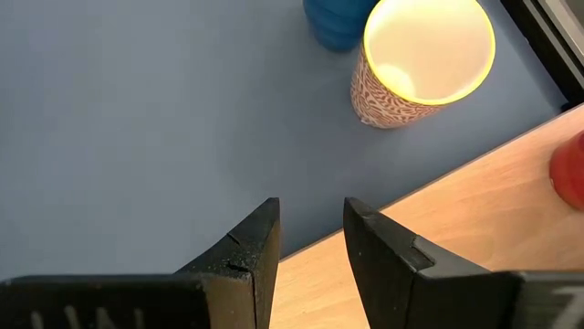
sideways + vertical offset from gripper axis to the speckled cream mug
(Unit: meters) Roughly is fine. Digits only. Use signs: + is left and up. (-0.10, +0.06)
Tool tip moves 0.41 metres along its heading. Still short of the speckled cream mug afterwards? No.
